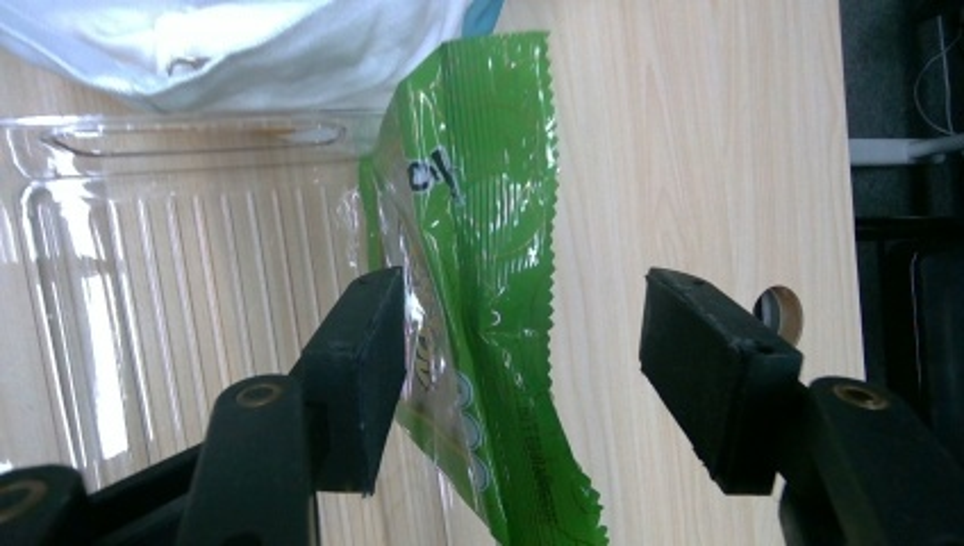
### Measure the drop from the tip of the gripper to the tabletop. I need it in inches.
5.4 inches.

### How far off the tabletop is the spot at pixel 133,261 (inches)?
0.0 inches.

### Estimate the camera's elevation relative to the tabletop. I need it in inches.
9.4 inches.

